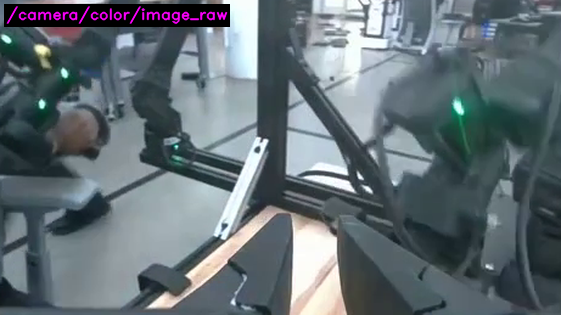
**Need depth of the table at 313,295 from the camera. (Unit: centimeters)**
The camera is 43.5 cm from the table at 313,295.

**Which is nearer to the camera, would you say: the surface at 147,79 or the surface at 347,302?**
The surface at 347,302 is closer.

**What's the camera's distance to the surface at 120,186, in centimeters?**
It's roughly 227.1 cm from the lens.

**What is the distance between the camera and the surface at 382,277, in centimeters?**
7.1 cm from the camera.

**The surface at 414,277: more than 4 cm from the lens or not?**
yep

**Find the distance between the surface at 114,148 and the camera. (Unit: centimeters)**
I'd say 277.6 cm.

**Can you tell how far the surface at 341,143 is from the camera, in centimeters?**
50.8 cm or so.

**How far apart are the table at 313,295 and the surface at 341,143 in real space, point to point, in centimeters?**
Close to 19.2 cm.

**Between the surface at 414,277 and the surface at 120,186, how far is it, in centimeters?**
Roughly 240.4 cm in a straight line.

